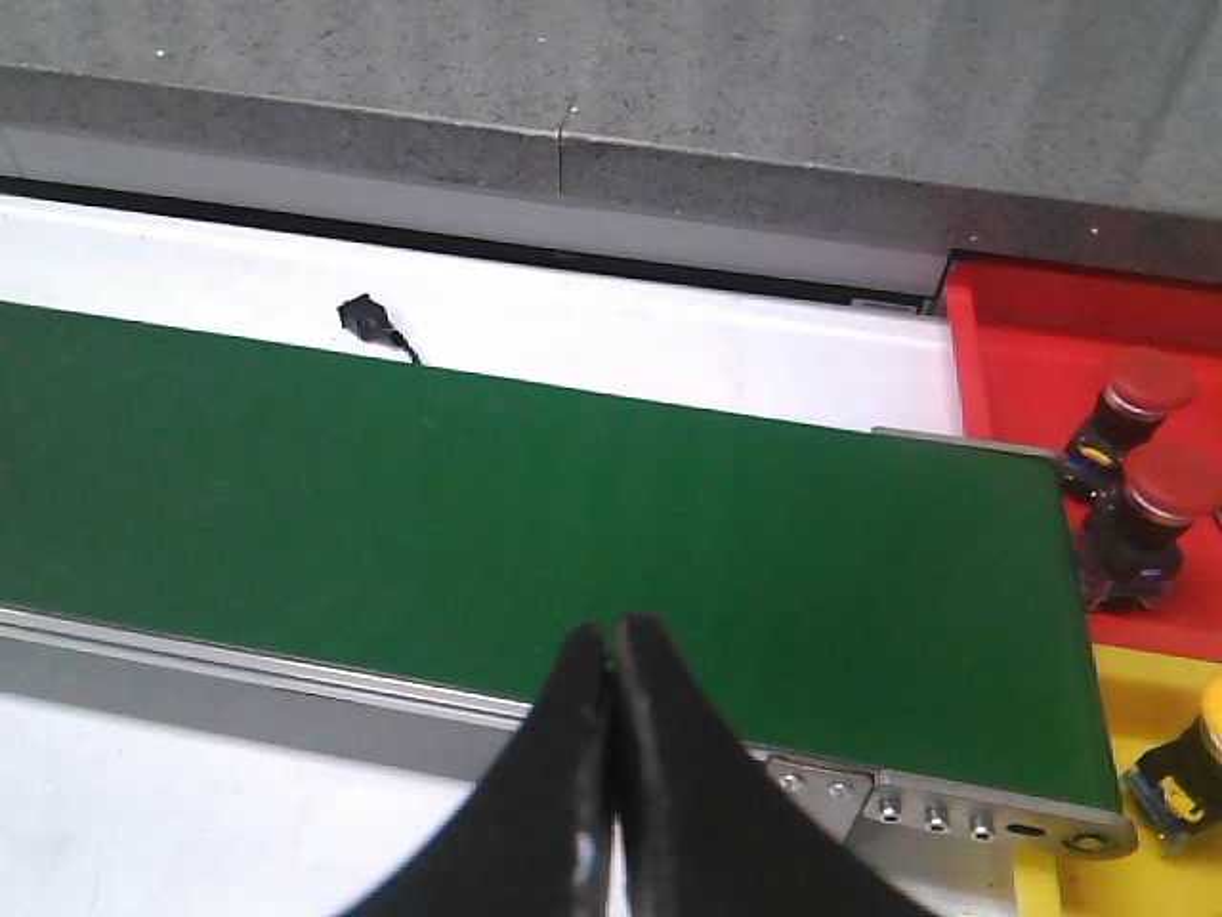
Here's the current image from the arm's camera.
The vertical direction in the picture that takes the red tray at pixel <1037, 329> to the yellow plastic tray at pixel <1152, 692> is down.
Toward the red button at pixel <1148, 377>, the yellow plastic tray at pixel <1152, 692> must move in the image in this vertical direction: up.
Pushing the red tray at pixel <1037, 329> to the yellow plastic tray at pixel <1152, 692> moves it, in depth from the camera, closer
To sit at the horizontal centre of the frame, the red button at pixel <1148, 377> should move left.
